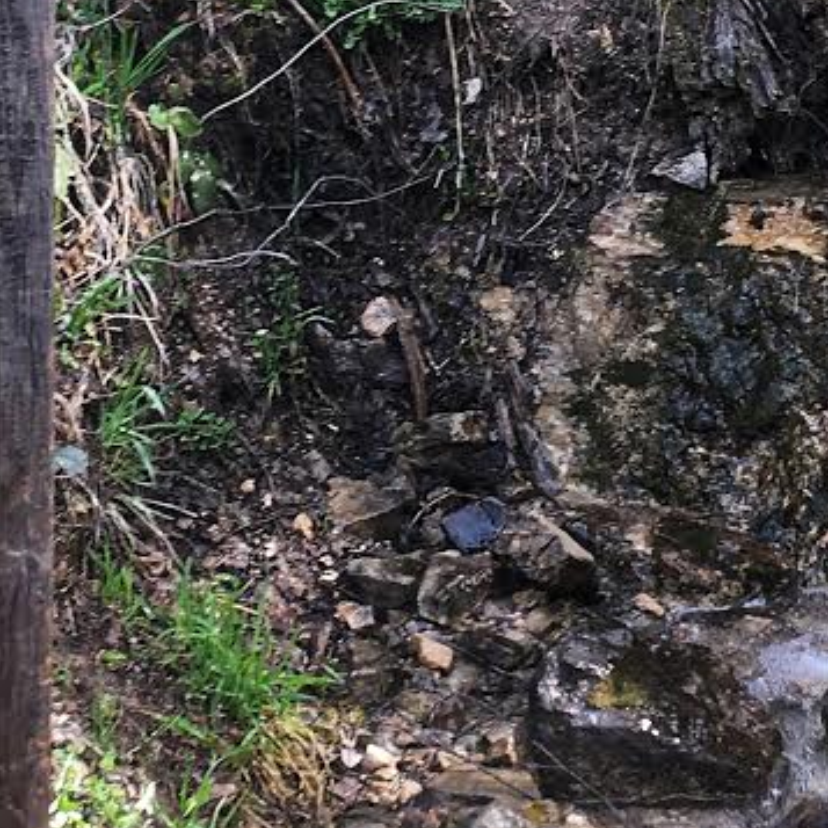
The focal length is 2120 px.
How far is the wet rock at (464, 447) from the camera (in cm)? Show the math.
Edges: (400, 452), (512, 452)
Real size ≈ 26.0 cm
Size in pixels = 512 - 400 = 112 px
Distance from the camera = focal length * real size / size in pixels = 2120 * 26.0 / 112 = 492.1 cm
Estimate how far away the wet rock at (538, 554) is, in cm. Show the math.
Edges: (498, 530), (595, 590)
Real size ≈ 25.2 cm
Size in pixels = sqrt((595 - 498)^2 + (590 - 530)^2) = 114 px
Distance from the camera = focal length * real size / size in pixels = 2120 * 25.2 / 114 = 468.6 cm
